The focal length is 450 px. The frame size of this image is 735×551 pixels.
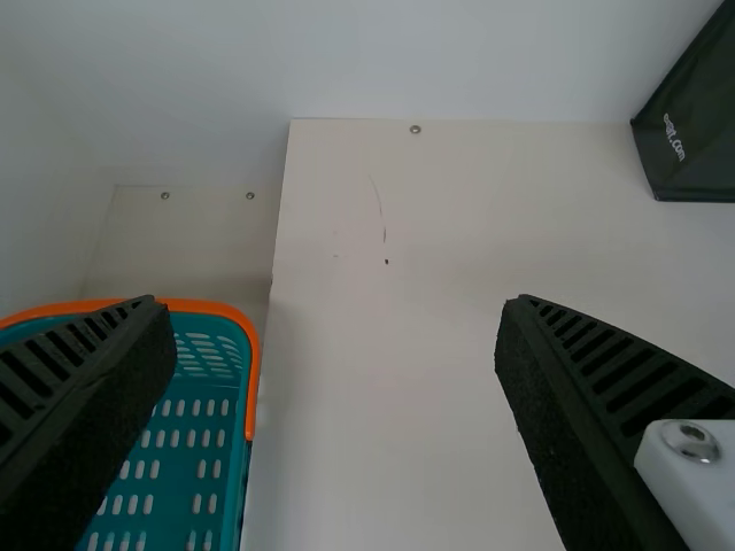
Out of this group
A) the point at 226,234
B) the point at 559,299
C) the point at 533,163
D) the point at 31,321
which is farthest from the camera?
the point at 226,234

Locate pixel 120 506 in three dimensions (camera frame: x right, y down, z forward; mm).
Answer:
(-264, 254, 473)

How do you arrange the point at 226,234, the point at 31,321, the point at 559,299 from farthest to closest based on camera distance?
the point at 226,234 → the point at 559,299 → the point at 31,321

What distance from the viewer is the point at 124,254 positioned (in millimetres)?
678

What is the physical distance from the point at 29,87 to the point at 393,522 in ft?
2.148

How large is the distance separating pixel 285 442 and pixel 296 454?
15mm

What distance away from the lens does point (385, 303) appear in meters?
0.484

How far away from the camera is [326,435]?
419 millimetres

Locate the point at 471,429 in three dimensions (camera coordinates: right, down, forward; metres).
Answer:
(0.099, 0.153, 0.423)

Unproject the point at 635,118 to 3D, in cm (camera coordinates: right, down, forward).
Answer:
(36.3, -20.3, 60.1)

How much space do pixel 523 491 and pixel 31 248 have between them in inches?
24.81

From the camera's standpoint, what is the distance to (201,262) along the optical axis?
2.205 feet

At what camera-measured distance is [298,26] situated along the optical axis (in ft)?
1.627

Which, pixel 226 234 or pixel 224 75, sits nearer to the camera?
pixel 224 75

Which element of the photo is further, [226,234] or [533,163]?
[226,234]

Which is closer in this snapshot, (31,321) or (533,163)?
(31,321)

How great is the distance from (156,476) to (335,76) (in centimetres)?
50.9

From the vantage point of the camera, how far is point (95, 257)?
2.215 ft

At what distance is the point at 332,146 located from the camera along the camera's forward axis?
1.932 feet

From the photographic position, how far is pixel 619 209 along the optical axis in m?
0.546

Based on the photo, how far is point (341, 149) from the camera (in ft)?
1.922

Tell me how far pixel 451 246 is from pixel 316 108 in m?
0.264

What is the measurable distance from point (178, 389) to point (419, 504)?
0.310m
